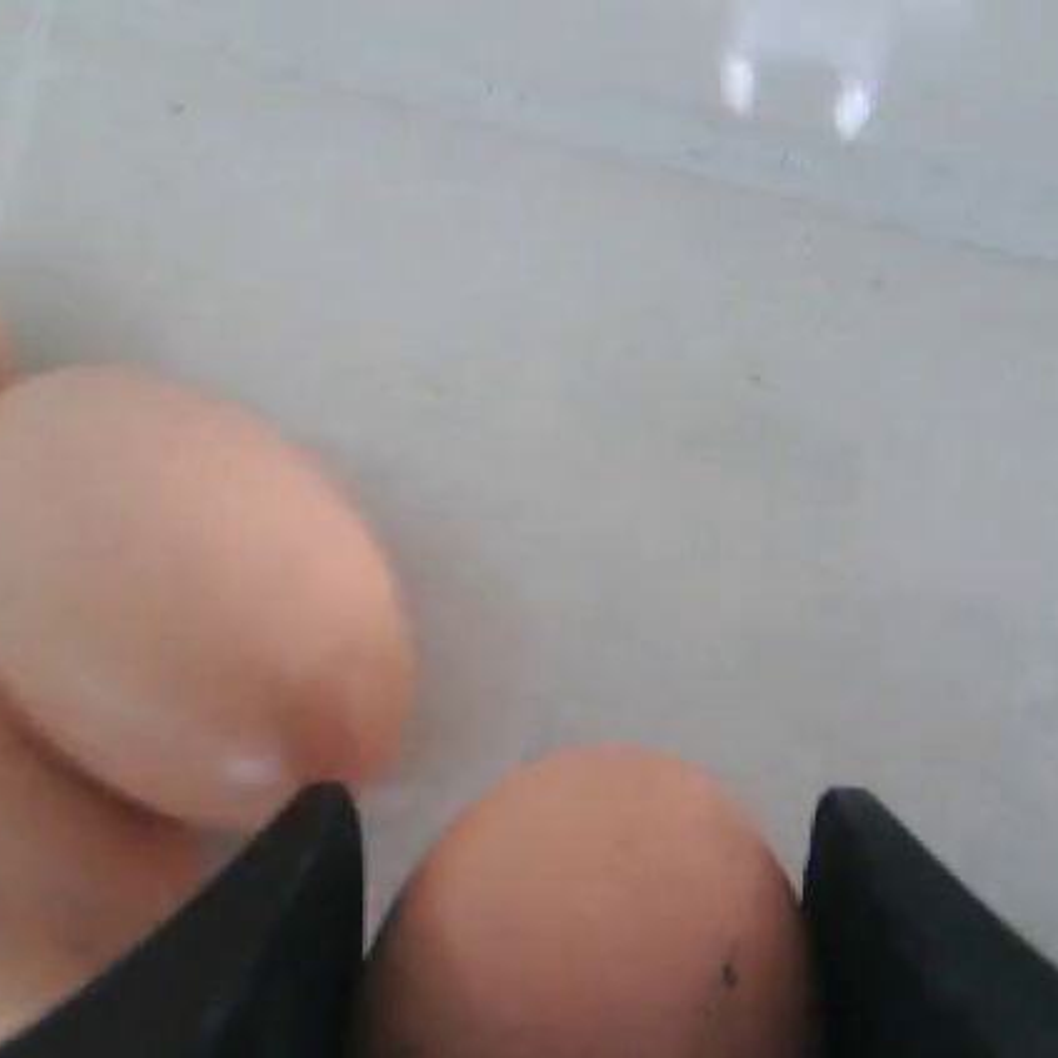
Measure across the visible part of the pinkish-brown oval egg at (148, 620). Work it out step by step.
Actual span ≈ 4.2 cm
Endpoints: (36, 722), (316, 468)
Span in the image = √((316 - 36)² + (722 - 468)²) = 378 px
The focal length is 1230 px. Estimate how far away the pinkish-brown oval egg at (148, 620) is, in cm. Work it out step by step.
Distance = focal length · actual span / span in the image = 1230 · 4.2 / 378 = 13.7 cm
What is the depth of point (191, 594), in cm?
12.8
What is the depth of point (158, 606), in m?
0.129
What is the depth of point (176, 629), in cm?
12.8
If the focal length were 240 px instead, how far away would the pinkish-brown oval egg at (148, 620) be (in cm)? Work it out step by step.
Distance = focal length · actual span / span in the image = 240 · 4.2 / 378 = 2.7 cm
